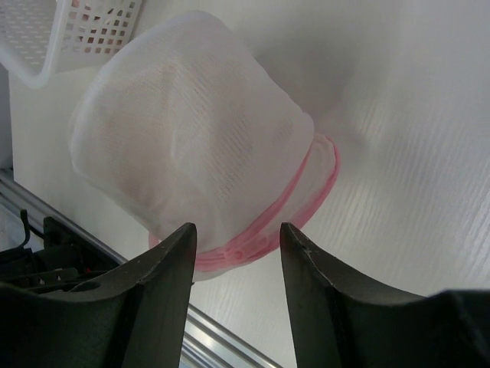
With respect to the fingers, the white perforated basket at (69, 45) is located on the left.
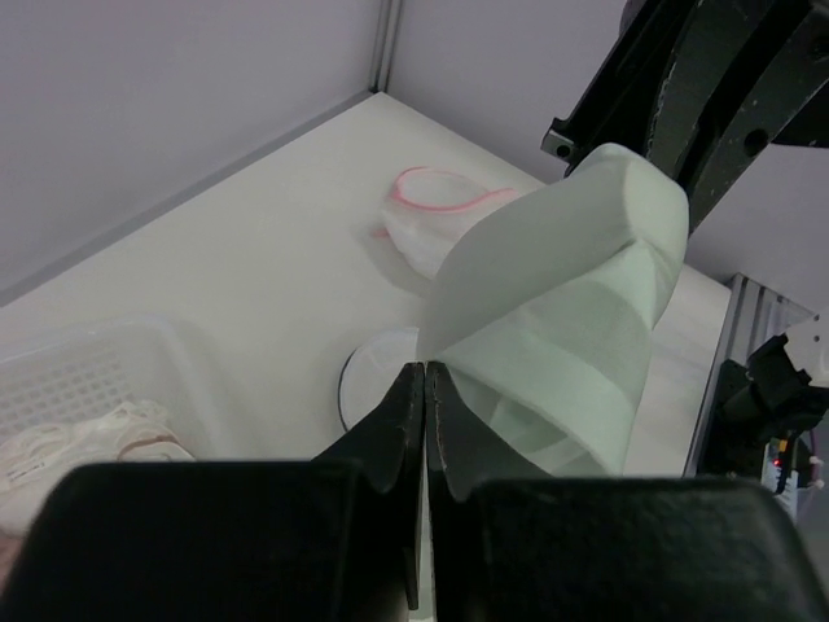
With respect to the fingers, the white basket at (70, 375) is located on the left.
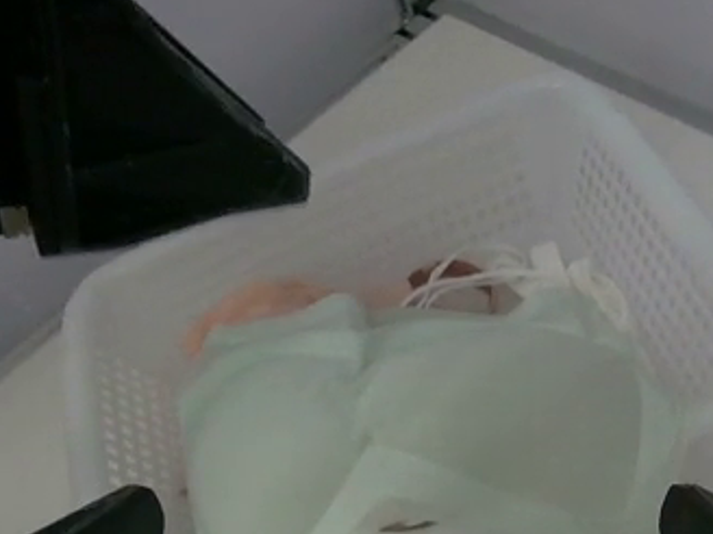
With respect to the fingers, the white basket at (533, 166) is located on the right.
